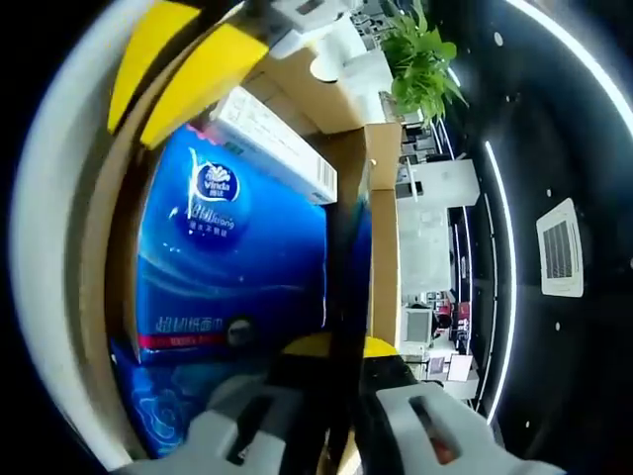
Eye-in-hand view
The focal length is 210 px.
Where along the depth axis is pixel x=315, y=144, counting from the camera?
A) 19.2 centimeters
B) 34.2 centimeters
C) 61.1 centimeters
A) 19.2 centimeters
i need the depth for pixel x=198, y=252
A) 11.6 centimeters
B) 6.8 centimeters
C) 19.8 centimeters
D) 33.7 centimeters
B) 6.8 centimeters
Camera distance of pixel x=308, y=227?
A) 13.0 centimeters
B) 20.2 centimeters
A) 13.0 centimeters
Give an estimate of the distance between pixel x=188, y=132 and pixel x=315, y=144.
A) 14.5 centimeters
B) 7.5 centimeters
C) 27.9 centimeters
A) 14.5 centimeters
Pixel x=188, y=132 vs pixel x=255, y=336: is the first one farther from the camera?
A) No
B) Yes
A) No
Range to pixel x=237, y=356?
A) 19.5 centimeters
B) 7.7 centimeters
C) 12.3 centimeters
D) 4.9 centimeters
B) 7.7 centimeters
